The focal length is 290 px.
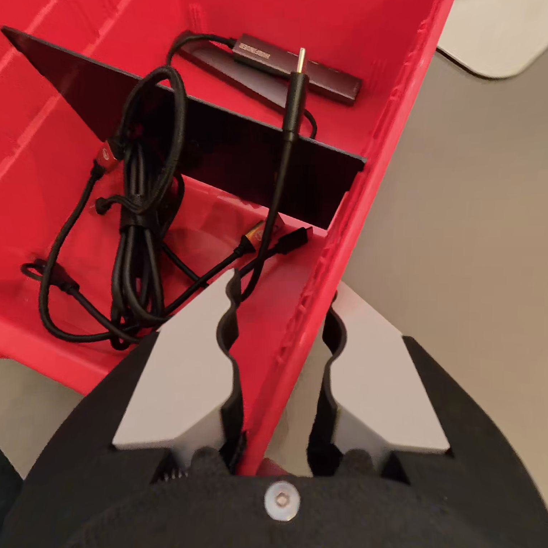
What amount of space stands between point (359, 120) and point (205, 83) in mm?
129

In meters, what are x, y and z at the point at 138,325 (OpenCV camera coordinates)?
(-0.077, 0.030, 0.164)

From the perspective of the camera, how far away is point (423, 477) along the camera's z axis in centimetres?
5.2

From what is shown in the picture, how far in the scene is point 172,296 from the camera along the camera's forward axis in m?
0.198

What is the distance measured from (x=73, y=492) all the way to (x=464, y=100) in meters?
0.326

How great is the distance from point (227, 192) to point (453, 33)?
0.239 metres

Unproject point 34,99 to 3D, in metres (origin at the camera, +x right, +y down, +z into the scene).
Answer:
(-0.141, -0.101, 0.186)

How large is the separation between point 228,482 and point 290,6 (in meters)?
0.286

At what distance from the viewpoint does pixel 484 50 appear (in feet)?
0.842

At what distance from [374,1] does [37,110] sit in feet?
0.720

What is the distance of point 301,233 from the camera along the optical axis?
7.74 inches

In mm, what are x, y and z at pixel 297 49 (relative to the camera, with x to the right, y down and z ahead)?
(19, -173, 246)

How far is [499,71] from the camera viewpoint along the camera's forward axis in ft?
0.816

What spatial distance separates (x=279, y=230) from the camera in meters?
0.210

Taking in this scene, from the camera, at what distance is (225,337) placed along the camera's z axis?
0.096 meters

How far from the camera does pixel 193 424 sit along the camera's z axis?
0.063 metres

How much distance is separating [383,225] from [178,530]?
210mm

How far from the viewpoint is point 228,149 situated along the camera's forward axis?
0.552ft
